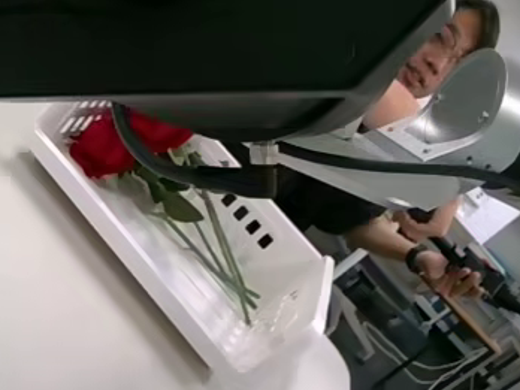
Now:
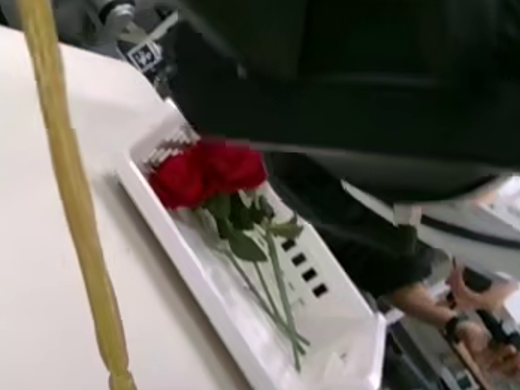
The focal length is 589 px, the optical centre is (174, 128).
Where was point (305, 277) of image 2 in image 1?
[249, 229]
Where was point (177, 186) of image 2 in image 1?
[99, 153]
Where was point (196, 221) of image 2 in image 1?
[126, 188]
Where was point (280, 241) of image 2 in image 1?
[218, 197]
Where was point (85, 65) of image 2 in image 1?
out of view
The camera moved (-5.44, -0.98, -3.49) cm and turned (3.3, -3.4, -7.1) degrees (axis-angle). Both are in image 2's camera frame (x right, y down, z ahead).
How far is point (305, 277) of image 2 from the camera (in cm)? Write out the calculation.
In image 1: (249, 229)
Lens distortion: small
Without the rotation = (249, 229) rotated by (-3.3, 3.4, 7.1) degrees = (270, 276)
Shift in x = 270 - 305 = -35 px
Pixels from centre = 270 - 174 = 96 px
Depth = (focal length * move right - pixels from centre * move ahead) / shift = (589 * (-5.44) - 96 * (-3.49)) / (-35) = (-3204.16 - (-335.04)) / (-35) = -2869.12 / (-35) = 82.0 cm
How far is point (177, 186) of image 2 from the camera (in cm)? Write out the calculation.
In image 1: (99, 153)
Lens distortion: small
Without the rotation = (99, 153) rotated by (-3.3, 3.4, 7.1) degrees = (129, 179)
Shift in x = 129 - 177 = -48 px
Pixels from centre = 129 - 174 = -45 px
Depth = (focal length * move right - pixels from centre * move ahead) / shift = (589 * (-5.44) - (-45) * (-3.49)) / (-48) = (-3204.16 - 157.05) / (-48) = -3361.21 / (-48) = 70.0 cm
